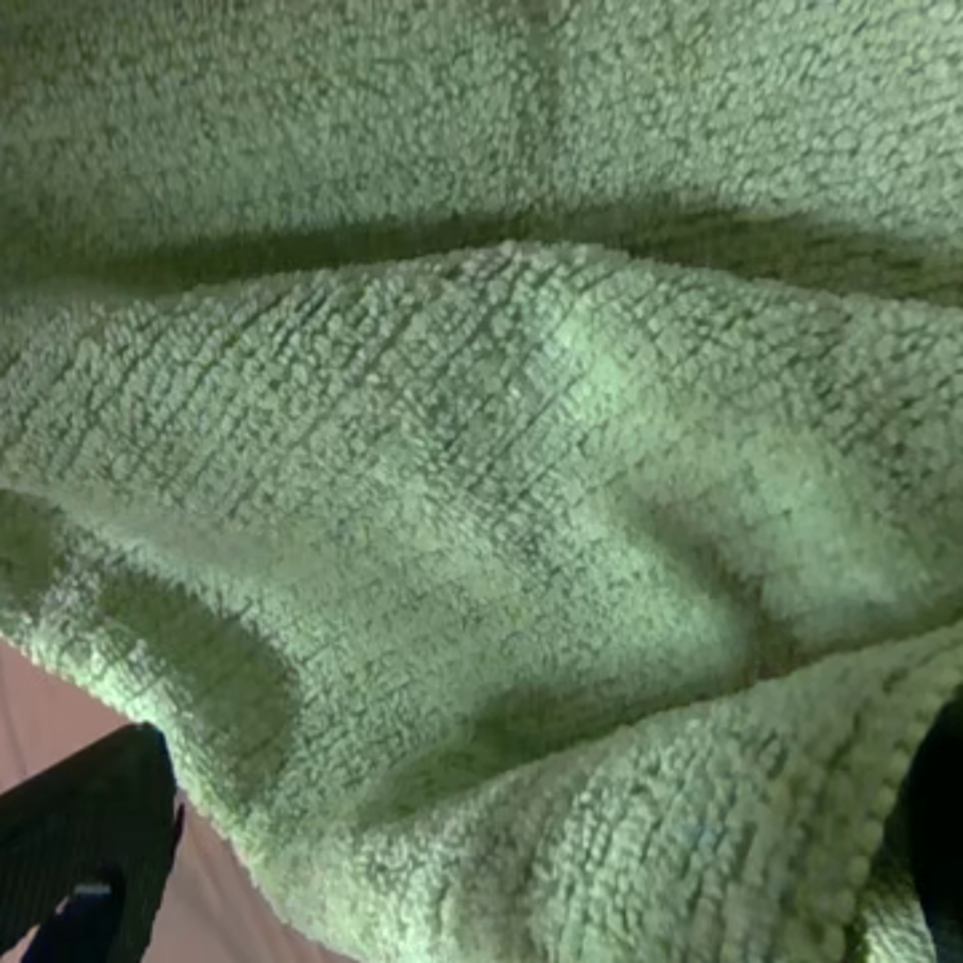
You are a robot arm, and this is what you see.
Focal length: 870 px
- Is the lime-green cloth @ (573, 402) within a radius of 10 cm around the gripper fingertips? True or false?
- True
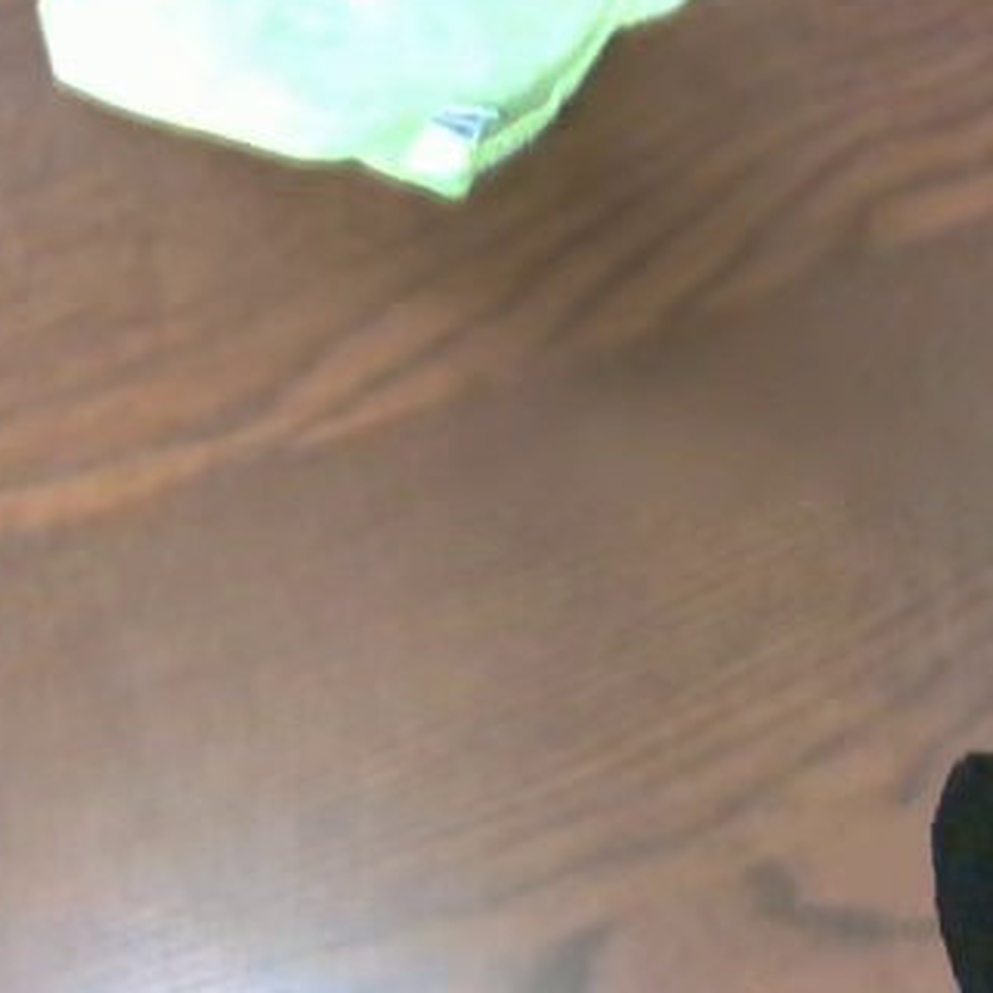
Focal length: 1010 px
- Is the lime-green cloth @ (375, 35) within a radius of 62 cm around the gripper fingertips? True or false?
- True
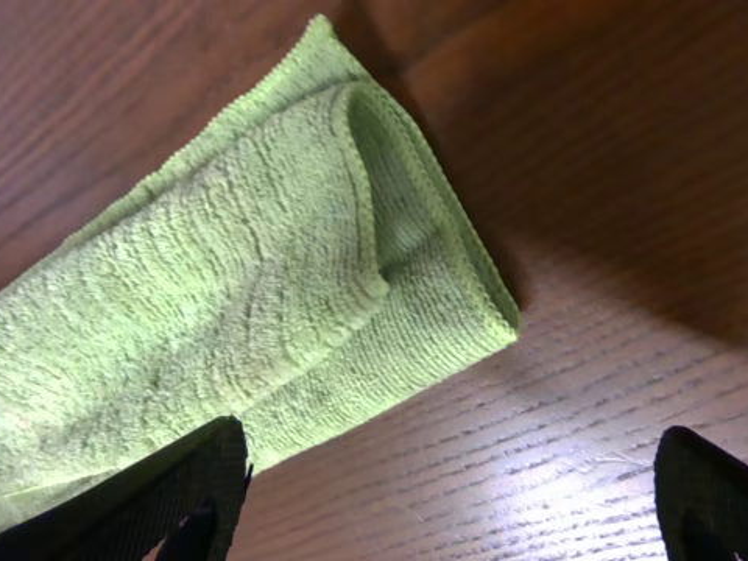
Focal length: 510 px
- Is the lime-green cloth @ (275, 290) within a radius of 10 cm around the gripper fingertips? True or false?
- True
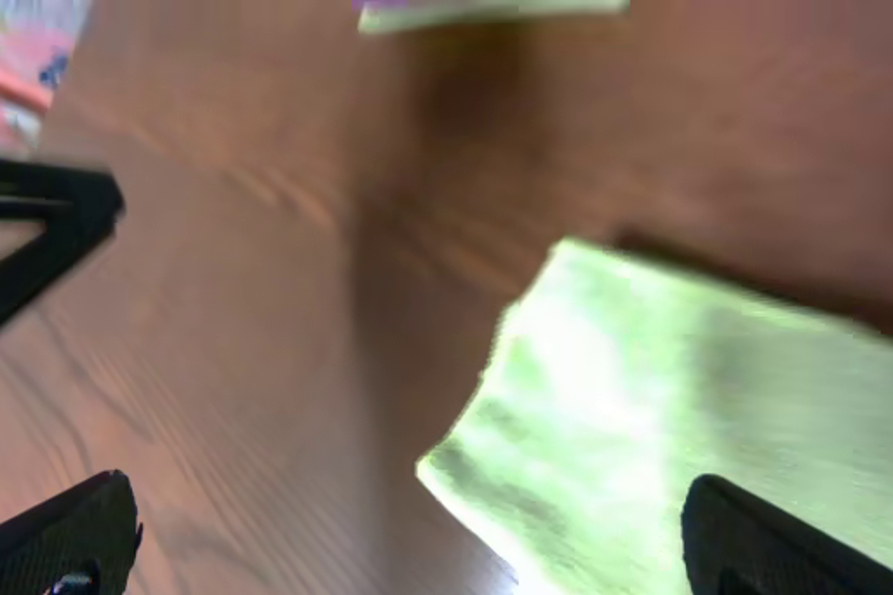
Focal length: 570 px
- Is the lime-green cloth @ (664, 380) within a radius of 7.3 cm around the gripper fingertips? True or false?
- False
